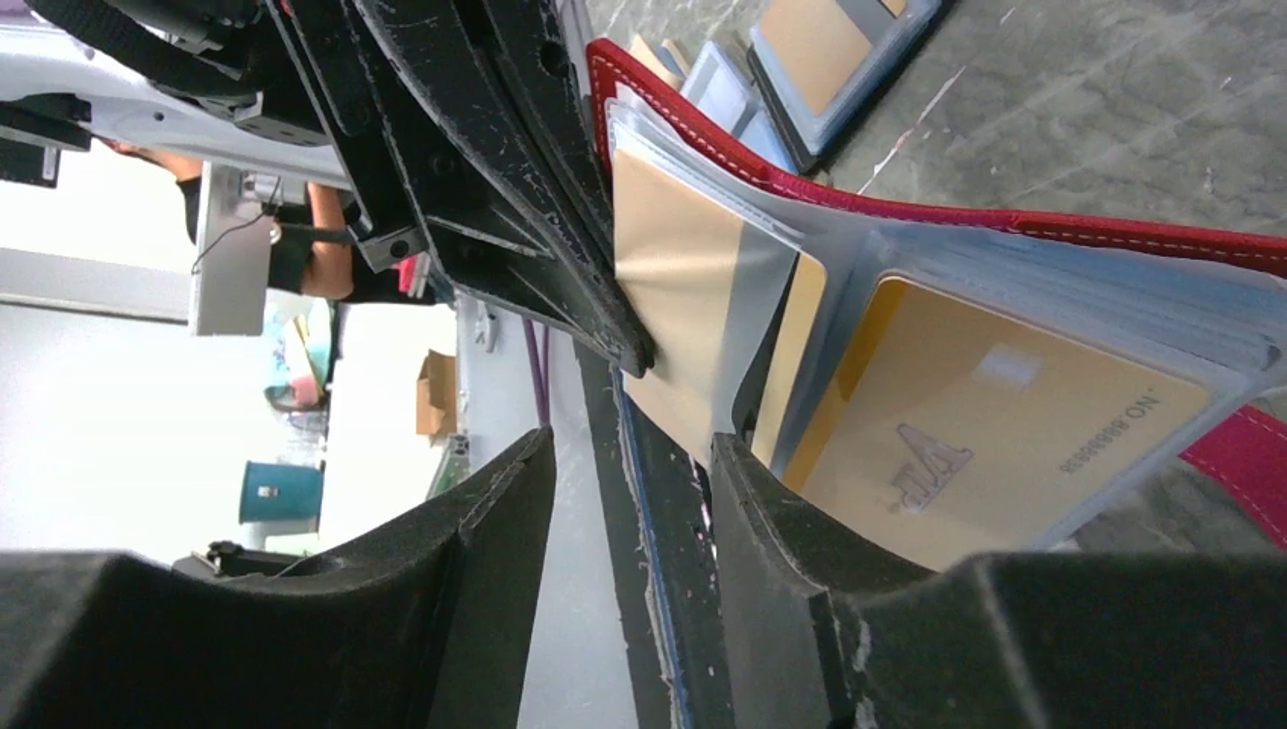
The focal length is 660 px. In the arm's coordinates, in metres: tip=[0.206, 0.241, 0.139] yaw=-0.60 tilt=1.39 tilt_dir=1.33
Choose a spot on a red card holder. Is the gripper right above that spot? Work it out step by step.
Red card holder: pixel (1236, 454)
Spot straight below the gripper: (998, 478)
Offset right in the image ≈ 0.062 m
Offset up in the image ≈ -0.002 m
Image right, in the arm's axes = (cos(yaw), sin(yaw)) = (cos(-0.60), sin(-0.60)) = (0.825, -0.565)
Image up, in the arm's axes = (-sin(yaw), cos(yaw)) = (0.565, 0.825)
Move = offset right × image right + offset up × image up = 0.062 × (0.825, -0.565) + (-0.002) × (0.565, 0.825) = (0.050, -0.037) m
New position = tip + move = (0.206, 0.241) + (0.050, -0.037) = (0.256, 0.204) m
Length of the move = √(0.050² + (-0.037)²) = 0.062 m
Lined up (within 0.02 m)? 0.062 ≥ 0.02, so no
